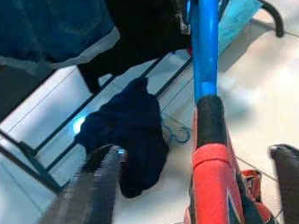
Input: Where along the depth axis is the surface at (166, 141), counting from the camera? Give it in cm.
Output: 119.4 centimeters
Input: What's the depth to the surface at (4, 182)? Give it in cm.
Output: 125.8 centimeters
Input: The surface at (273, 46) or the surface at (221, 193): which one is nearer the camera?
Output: the surface at (221, 193)
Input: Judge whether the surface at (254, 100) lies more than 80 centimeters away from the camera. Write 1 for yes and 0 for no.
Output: 1
